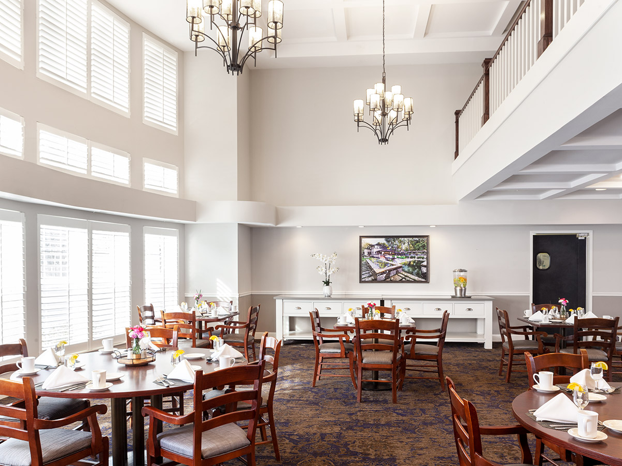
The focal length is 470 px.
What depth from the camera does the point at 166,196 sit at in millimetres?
8832

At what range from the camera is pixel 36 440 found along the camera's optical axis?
290 cm

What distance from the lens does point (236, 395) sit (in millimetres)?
3236

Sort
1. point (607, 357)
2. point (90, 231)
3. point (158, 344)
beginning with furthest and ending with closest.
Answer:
point (90, 231) > point (607, 357) > point (158, 344)

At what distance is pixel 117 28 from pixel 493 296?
29.7 ft

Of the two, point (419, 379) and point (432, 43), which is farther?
point (432, 43)

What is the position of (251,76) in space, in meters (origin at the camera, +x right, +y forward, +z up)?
(-1.38, 11.09, 3.66)

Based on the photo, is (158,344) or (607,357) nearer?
(158,344)

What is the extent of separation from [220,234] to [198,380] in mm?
7040

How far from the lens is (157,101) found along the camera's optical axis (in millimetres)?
9410

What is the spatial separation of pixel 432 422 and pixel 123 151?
6.69 meters

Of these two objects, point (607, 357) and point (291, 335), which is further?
point (291, 335)

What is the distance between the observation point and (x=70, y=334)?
7.12m

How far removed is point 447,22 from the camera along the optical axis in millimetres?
9670

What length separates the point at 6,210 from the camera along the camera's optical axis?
20.1 ft

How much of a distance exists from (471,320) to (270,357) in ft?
22.4

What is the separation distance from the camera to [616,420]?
2727 millimetres

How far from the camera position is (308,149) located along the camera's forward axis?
10.9 meters

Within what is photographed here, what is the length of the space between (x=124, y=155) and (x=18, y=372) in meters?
5.39

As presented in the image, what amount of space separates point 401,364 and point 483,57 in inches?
282

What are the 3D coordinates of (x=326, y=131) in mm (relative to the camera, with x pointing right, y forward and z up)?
(366, 10870, 2335)

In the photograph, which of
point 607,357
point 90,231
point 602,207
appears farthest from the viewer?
point 602,207

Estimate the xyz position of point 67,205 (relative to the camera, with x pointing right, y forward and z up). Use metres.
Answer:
(-3.35, 6.61, 0.38)
